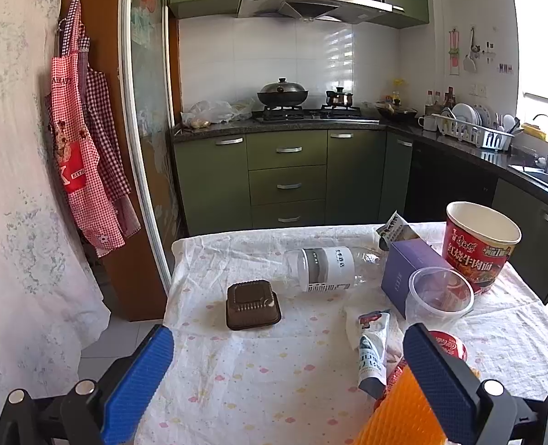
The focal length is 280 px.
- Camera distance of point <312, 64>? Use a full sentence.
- From the look of it, point <312, 64> is 6 ft from the camera.
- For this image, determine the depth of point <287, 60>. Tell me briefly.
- Point <287, 60> lies at roughly 6 ft from the camera.
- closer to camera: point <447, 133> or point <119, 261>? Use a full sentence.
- For point <447, 133> versus point <119, 261>, closer to the camera is point <119, 261>.
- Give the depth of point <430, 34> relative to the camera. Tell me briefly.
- Looking through the camera, point <430, 34> is about 5 ft away.
